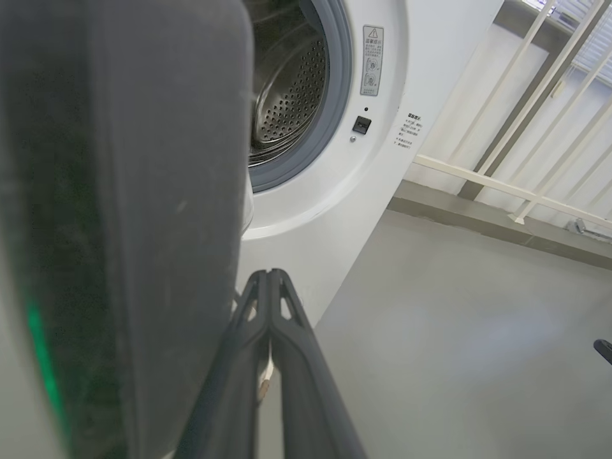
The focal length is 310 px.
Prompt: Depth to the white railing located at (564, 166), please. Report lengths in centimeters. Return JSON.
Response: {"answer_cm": 143.1}

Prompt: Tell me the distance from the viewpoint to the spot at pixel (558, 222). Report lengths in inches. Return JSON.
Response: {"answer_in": 67.2}

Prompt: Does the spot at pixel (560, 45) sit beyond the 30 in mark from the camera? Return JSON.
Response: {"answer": true}

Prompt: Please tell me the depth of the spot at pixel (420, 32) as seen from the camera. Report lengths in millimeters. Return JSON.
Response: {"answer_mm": 368}

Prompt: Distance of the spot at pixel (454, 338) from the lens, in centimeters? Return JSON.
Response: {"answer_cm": 85.6}

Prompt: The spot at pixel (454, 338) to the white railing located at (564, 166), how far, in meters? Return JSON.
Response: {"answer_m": 1.094}

